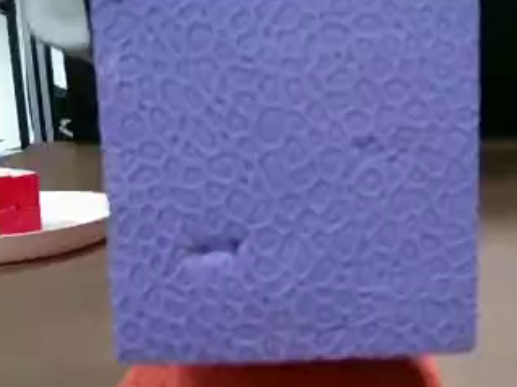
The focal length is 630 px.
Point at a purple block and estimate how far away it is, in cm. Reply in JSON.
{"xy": [290, 140], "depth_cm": 9.0}
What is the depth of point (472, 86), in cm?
9.1
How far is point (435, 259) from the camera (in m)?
0.10
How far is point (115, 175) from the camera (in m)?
0.09
